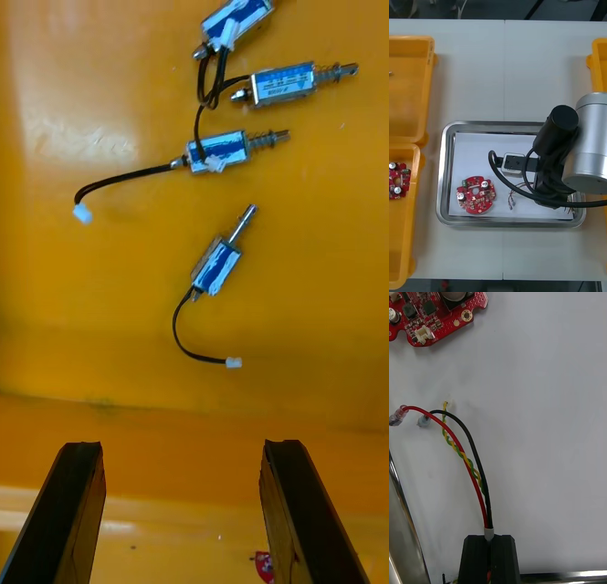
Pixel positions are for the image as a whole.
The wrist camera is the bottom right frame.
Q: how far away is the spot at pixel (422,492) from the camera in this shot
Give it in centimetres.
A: Around 15.6 centimetres.
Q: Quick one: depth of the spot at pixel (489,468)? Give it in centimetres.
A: The camera is 14.6 centimetres from the spot at pixel (489,468).
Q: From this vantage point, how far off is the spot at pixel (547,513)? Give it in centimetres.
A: 15.3 centimetres, roughly.
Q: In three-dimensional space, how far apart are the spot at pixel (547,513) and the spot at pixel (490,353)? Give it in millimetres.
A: Best guess: 118 millimetres.
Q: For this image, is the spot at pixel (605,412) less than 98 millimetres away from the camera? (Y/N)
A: N
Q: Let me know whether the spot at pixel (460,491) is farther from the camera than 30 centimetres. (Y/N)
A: N
